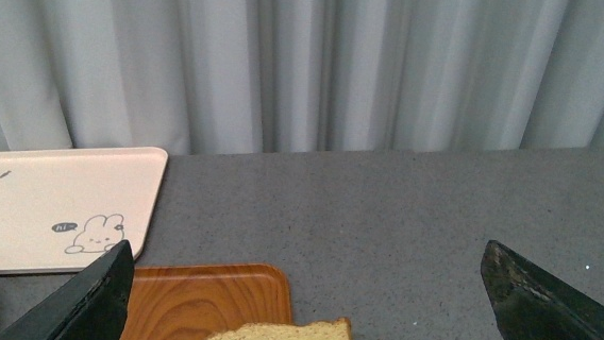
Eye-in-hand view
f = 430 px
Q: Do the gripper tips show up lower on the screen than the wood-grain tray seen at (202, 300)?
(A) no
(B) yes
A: A
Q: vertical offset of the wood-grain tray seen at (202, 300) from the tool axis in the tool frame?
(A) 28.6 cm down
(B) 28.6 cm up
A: A
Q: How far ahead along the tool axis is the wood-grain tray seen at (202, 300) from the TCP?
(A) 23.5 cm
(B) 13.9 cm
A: A
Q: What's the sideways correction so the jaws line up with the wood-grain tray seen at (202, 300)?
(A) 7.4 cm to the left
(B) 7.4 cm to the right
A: A
